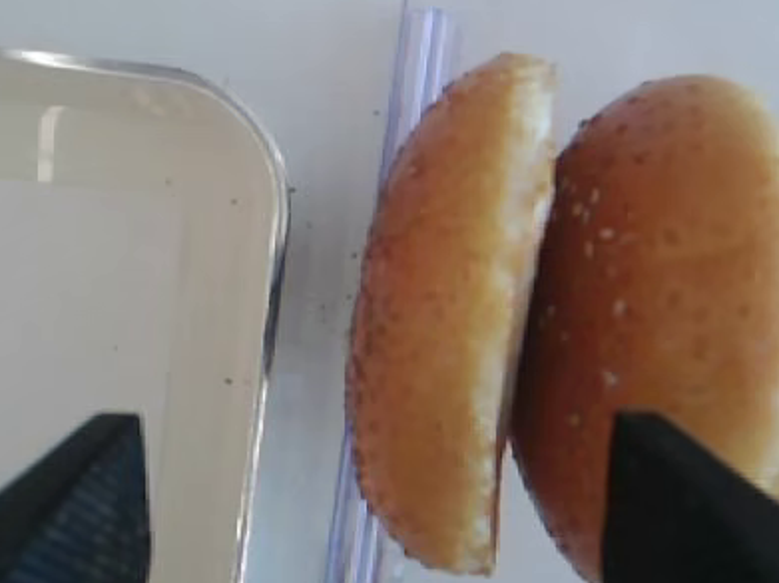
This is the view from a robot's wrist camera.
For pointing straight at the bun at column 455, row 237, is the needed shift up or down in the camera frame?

up

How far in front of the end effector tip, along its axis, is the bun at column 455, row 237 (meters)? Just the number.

0.024

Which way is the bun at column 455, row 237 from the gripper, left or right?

right

